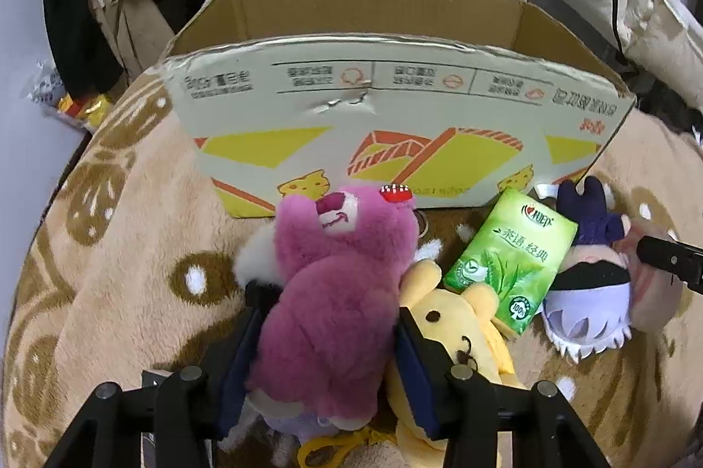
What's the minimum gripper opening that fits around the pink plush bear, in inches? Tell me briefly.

The real-world width of the pink plush bear is close to 1.6 in.

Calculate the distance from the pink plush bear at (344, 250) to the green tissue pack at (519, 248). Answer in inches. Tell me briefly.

The pink plush bear at (344, 250) and the green tissue pack at (519, 248) are 3.8 in apart.

